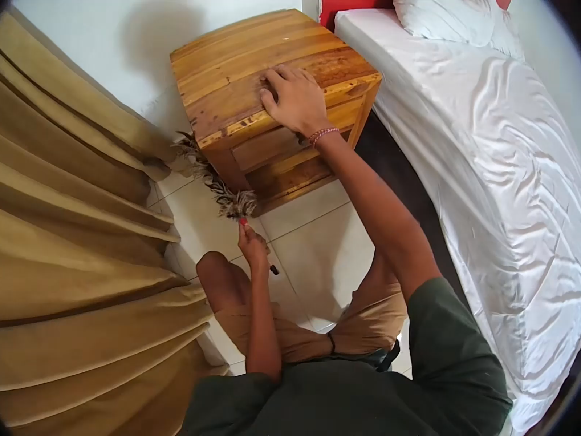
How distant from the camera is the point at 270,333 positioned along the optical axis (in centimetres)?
45.0

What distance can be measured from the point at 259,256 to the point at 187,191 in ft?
1.935

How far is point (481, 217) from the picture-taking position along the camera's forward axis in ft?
1.202

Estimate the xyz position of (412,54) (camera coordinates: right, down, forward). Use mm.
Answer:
(324, -417, 394)

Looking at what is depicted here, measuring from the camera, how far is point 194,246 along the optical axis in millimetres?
850

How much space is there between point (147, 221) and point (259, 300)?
1.673 ft

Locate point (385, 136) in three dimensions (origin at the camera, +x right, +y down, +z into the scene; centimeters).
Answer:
(29.3, -24.6, 60.3)

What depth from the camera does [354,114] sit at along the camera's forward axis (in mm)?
476

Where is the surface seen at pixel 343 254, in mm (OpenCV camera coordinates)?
(208, 143, 856)

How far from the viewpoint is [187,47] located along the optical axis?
411mm

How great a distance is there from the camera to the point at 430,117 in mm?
401

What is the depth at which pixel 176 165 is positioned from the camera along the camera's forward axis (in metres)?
0.914

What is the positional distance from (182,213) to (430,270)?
0.908 m

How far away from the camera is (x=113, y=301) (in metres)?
0.346

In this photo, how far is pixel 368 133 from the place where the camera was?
0.698 metres

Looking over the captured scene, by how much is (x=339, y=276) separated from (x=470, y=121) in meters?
0.695
